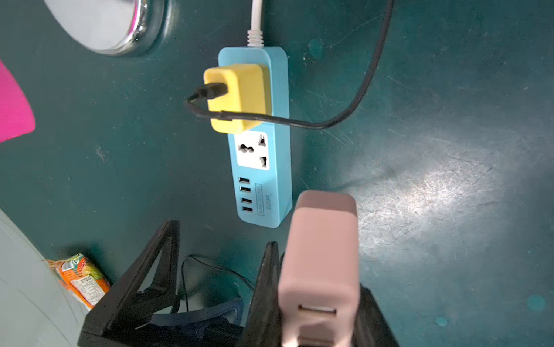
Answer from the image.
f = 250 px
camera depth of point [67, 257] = 23 in.
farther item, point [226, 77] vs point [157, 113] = Point [157, 113].
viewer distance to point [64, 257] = 23 in.
